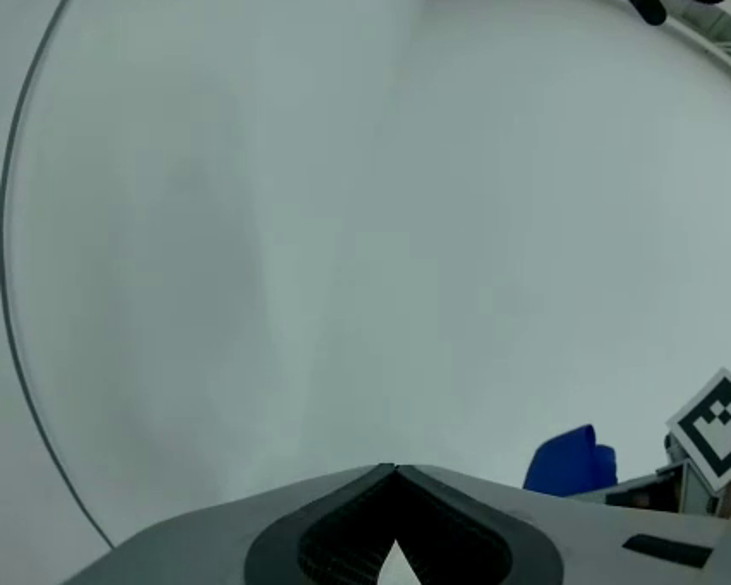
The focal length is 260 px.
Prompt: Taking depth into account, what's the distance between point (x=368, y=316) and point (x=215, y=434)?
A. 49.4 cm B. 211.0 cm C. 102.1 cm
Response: A. 49.4 cm

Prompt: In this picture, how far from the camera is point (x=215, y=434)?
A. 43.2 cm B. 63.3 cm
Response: A. 43.2 cm

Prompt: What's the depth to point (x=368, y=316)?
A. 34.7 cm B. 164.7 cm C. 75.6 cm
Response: C. 75.6 cm

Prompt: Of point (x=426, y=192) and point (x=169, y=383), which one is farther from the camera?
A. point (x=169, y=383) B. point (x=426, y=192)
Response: B. point (x=426, y=192)

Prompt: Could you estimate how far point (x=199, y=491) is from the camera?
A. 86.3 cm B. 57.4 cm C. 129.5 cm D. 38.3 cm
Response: D. 38.3 cm

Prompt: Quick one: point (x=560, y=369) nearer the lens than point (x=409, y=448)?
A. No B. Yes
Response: B. Yes

